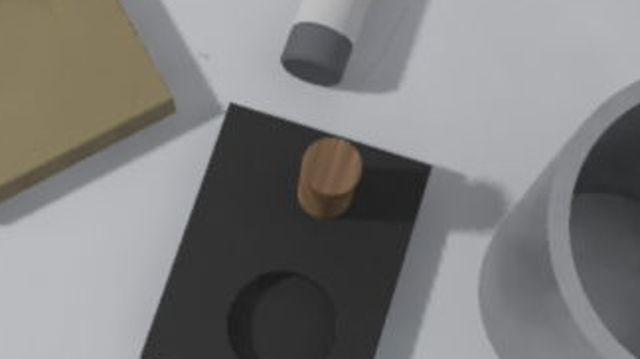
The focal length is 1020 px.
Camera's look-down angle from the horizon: 74 deg
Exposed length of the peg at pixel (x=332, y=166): 1.0 inches
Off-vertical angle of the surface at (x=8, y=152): 90 deg
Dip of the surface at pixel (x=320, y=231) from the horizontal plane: 0 deg
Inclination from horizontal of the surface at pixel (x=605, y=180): 87 deg
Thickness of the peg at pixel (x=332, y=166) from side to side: 0.6 inches
